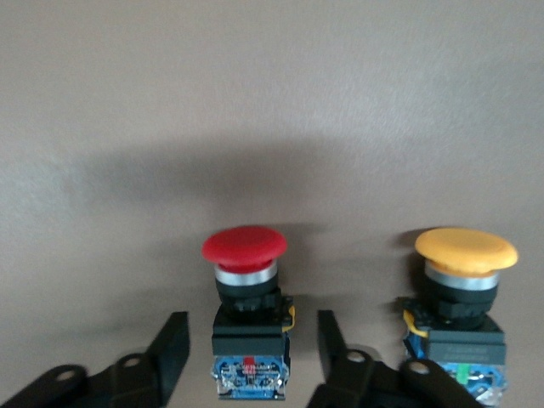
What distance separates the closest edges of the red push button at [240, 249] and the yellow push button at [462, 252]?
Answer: Approximately 0.06 meters
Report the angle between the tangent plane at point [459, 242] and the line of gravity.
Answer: Approximately 9 degrees
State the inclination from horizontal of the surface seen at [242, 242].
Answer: Approximately 80 degrees
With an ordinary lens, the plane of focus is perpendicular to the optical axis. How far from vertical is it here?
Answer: Approximately 79 degrees
